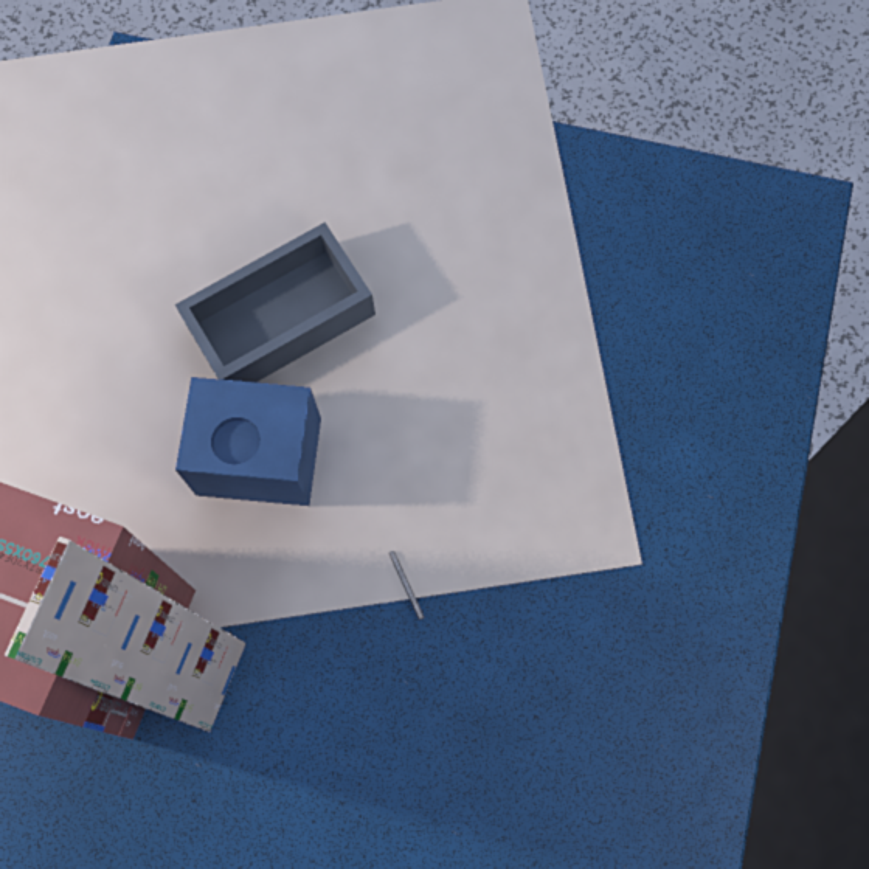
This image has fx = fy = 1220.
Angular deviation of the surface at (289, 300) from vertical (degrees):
90
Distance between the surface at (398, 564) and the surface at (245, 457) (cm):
12.2
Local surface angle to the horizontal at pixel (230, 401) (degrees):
0
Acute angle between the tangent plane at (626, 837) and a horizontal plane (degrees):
0
